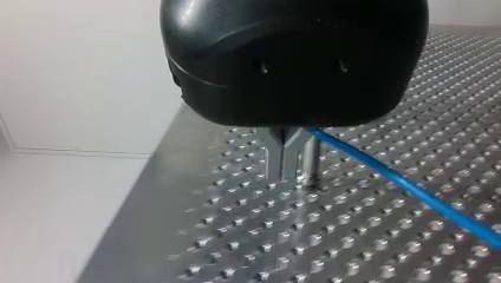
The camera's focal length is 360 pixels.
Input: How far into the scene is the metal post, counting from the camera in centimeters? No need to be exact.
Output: The metal post appears at a camera distance of 25 centimeters.
